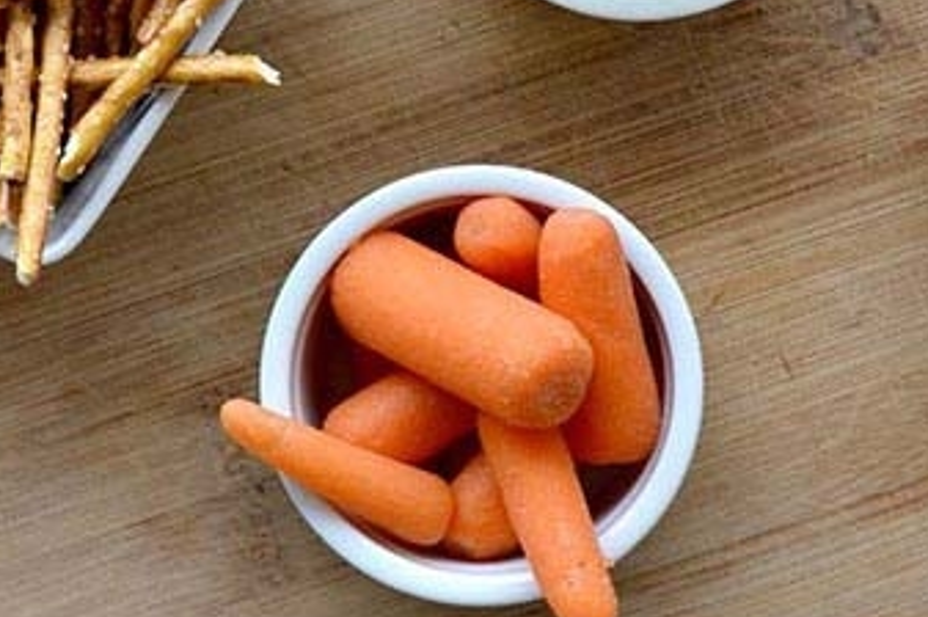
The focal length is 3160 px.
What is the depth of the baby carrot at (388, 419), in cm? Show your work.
Endpoints: (321, 425), (473, 427)
Real span ≈ 3.1 cm
Span in the image = √((473 − 321)² + (427 − 425)²) = 152 px
Distance = focal length × real span / span in the image = 3160 × 3.1 / 152 = 64.4 cm
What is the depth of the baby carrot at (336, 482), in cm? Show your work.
Endpoints: (223, 429), (452, 521)
Real span ≈ 4.9 cm
Span in the image = √((452 − 223)² + (521 − 429)²) = 247 px
Distance = focal length × real span / span in the image = 3160 × 4.9 / 247 = 62.7 cm
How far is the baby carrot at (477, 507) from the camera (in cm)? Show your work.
Endpoints: (475, 455), (509, 557)
Real span ≈ 2.2 cm
Span in the image = √((509 − 475)² + (557 − 455)²) = 108 px
Distance = focal length × real span / span in the image = 3160 × 2.2 / 108 = 64.4 cm
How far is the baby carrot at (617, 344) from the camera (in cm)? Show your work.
Endpoints: (570, 207), (620, 467)
Real span ≈ 5.3 cm
Span in the image = √((620 − 570)² + (467 − 207)²) = 265 px
Distance = focal length × real span / span in the image = 3160 × 5.3 / 265 = 63.2 cm
